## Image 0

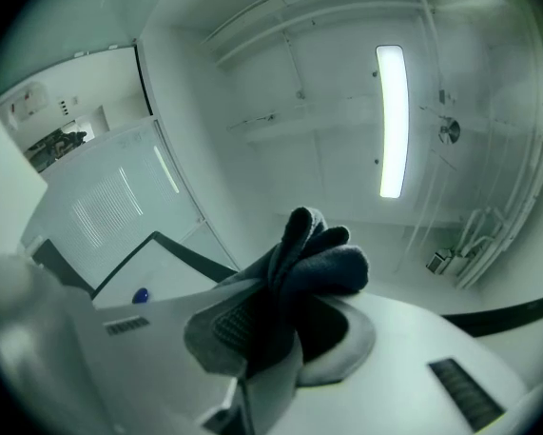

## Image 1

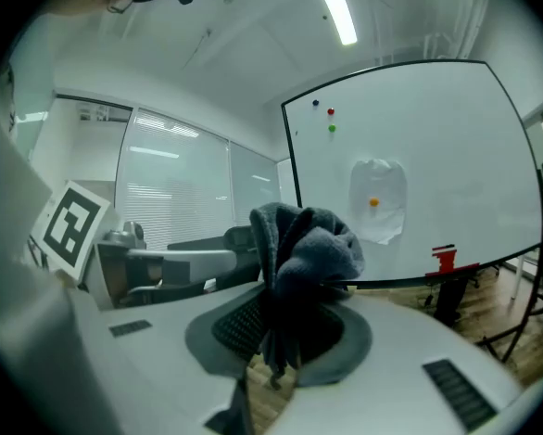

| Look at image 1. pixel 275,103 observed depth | 2.55 m |
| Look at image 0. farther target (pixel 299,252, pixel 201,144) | pixel 201,144 |
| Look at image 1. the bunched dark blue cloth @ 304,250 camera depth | 0.08 m |
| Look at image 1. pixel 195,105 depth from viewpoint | 1.44 m |
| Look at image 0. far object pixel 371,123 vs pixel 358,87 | pixel 371,123 |
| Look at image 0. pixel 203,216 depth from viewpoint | 1.71 m |
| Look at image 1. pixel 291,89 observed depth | 2.26 m |
